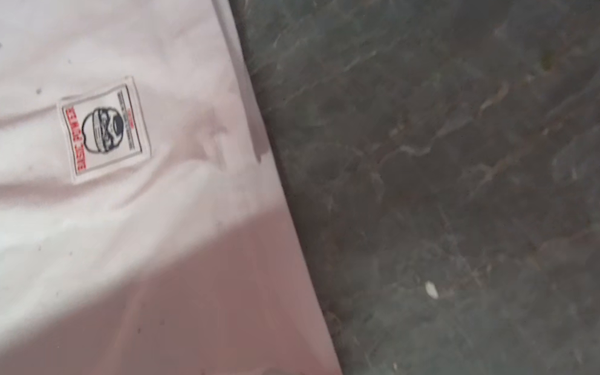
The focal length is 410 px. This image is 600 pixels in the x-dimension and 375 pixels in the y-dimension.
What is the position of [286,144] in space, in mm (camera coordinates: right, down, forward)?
(-8, -18, 186)

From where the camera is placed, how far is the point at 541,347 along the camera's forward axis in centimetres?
17.4

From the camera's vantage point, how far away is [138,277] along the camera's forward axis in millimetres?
180

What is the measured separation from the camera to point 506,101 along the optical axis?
0.18 meters

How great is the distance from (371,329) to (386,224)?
1.65 inches

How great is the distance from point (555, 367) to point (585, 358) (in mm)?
11

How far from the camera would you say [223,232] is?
18.2 centimetres

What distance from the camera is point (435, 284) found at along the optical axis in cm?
17.8

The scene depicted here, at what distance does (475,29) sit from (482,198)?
0.218ft

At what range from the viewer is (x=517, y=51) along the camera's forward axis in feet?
0.61

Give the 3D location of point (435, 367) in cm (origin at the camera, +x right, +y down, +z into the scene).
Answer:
(5.2, 6.8, 17.4)

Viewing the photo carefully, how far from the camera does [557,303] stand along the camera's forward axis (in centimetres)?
17.6

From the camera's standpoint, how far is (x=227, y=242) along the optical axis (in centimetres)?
18.1

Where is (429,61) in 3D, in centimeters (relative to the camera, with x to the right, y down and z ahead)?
(5.3, -5.0, 18.7)

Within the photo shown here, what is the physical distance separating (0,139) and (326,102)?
0.17 meters

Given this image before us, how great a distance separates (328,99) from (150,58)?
8.6 cm

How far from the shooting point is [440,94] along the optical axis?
186 mm

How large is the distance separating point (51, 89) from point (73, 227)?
6.7 cm
